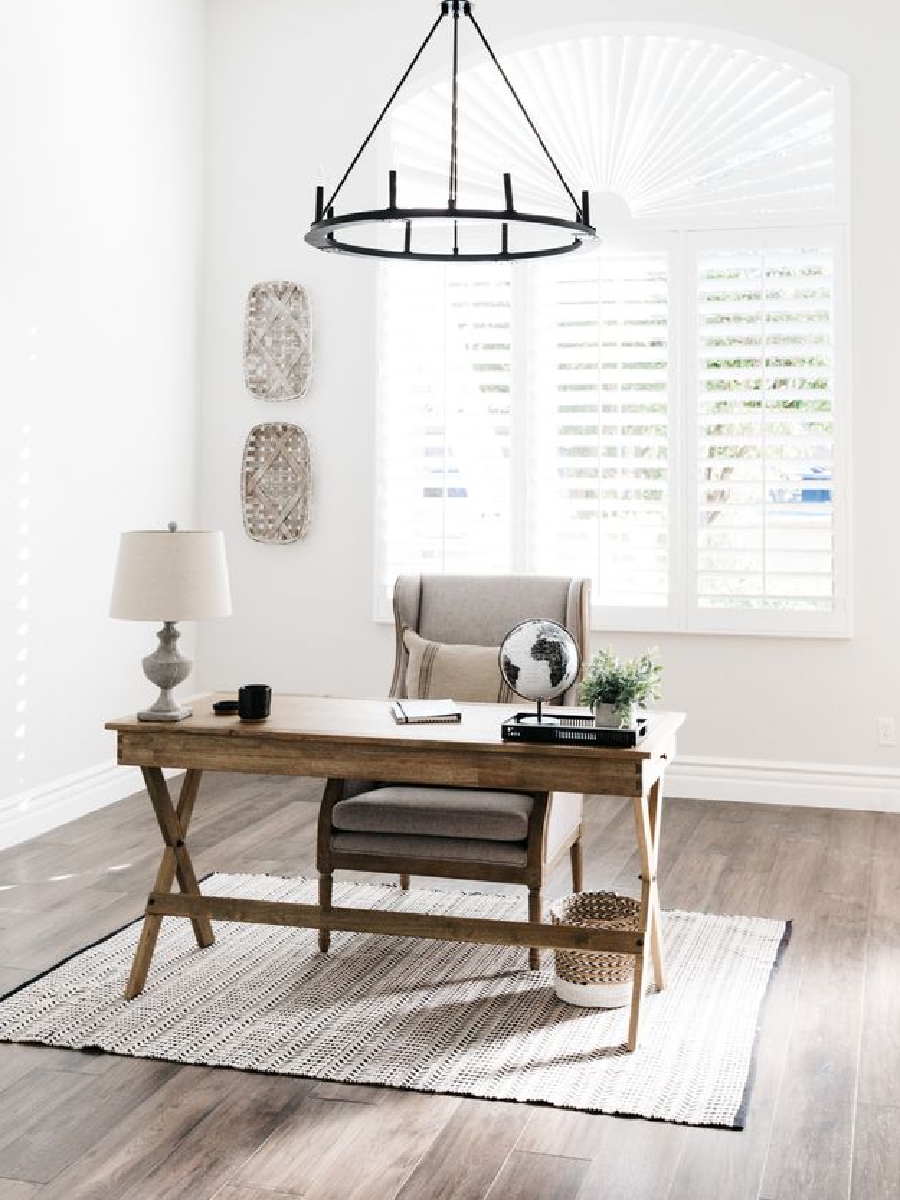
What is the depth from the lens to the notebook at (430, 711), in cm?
372.9
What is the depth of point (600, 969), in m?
3.547
